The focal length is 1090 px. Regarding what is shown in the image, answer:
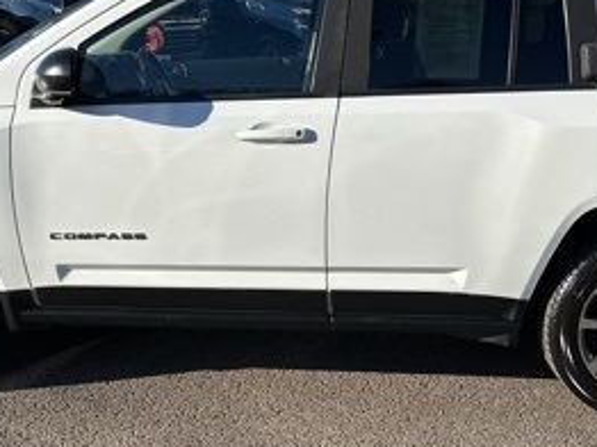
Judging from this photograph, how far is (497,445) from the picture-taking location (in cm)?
400

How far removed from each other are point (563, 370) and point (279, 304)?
1.12m

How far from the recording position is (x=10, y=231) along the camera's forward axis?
409 centimetres

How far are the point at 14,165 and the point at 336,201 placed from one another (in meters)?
1.20

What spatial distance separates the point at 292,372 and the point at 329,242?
80 cm

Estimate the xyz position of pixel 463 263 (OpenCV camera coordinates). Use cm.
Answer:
(61, 15, 409)

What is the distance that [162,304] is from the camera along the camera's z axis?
164 inches

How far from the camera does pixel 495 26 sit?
4.08 meters

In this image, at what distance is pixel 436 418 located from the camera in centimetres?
421

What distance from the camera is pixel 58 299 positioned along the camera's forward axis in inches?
165

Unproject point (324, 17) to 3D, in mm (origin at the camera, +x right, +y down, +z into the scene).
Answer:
(96, -766, 4060)

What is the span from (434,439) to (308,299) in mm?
689

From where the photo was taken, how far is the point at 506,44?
4.07 metres

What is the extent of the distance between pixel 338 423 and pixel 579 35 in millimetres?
1699

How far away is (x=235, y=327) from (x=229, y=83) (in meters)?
0.94

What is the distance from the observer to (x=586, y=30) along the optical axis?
13.4 feet

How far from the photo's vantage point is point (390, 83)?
13.2 feet

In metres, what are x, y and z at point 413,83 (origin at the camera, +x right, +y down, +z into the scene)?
(0.42, -0.52, 4.03)
